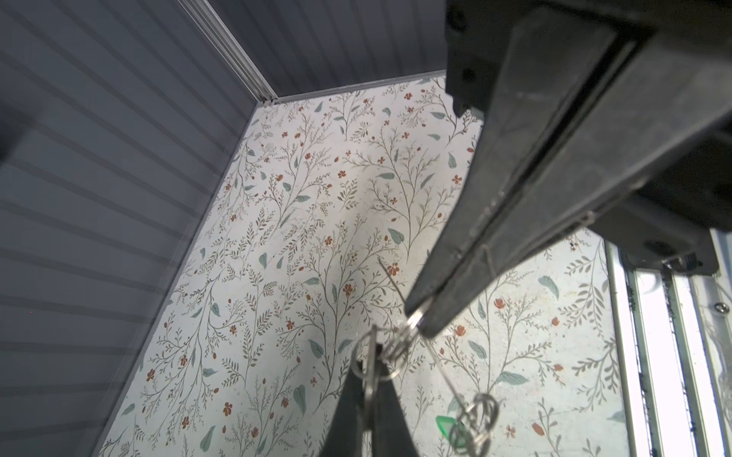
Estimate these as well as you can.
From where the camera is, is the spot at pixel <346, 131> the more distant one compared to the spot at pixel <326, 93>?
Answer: no
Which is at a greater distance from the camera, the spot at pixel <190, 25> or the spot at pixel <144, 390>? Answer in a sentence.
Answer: Comparing the spot at pixel <144, 390> and the spot at pixel <190, 25>, the more distant object is the spot at pixel <190, 25>.
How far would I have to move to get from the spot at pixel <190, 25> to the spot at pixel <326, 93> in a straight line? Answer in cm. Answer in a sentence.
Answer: The vector from the spot at pixel <190, 25> to the spot at pixel <326, 93> has a length of 31.6 centimetres.
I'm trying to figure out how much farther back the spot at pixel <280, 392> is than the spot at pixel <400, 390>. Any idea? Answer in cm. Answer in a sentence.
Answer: From the camera, the spot at pixel <280, 392> is more distant than the spot at pixel <400, 390> by 5.1 centimetres.
